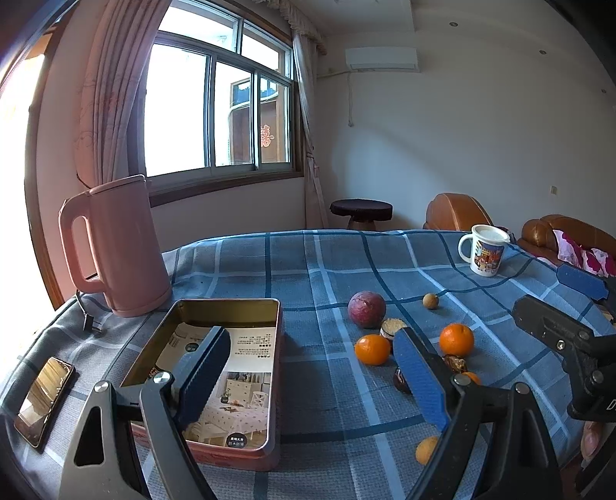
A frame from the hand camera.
blue checked cloth visible?
yes
Kindly provide the distance between the spot at pixel x=288, y=202 and the open metal tin at x=277, y=346. Answer in m. Reply in plain English. Answer 'null' if you can't see it.
My estimate is 2.142 meters.
